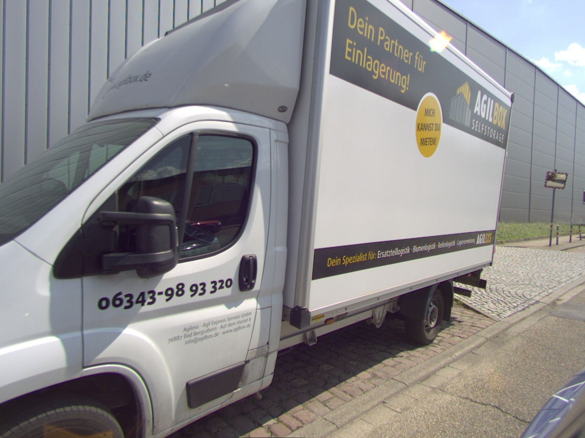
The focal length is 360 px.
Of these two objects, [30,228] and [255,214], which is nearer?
[30,228]

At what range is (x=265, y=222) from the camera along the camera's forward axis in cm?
233

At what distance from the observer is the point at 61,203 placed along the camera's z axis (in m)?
1.54

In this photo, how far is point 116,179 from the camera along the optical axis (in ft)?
5.48

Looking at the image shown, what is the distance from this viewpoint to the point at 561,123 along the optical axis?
28.9m

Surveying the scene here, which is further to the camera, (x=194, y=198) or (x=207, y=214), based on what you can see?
(x=194, y=198)

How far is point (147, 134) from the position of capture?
1.80 meters

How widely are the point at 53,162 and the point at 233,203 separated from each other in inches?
76.9

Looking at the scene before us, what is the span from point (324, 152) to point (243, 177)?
0.55m

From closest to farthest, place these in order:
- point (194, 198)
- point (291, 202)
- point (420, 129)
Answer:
point (194, 198), point (291, 202), point (420, 129)

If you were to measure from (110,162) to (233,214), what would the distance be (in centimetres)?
73

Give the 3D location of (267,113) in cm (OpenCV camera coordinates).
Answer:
(-16, -65, 231)

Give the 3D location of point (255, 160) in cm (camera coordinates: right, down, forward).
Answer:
(-23, -34, 220)

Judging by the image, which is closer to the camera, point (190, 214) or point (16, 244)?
point (16, 244)

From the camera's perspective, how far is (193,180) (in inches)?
77.6

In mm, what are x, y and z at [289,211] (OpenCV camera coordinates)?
(-26, -52, 2505)

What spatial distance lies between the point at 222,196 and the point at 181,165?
296mm

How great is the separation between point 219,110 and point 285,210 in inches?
33.9

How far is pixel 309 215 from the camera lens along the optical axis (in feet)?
8.10

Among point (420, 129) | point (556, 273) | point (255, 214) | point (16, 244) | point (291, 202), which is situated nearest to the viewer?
point (16, 244)

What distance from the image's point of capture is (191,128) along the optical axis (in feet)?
6.32

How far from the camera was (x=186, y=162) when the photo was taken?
1.92 metres

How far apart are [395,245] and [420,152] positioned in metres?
0.90
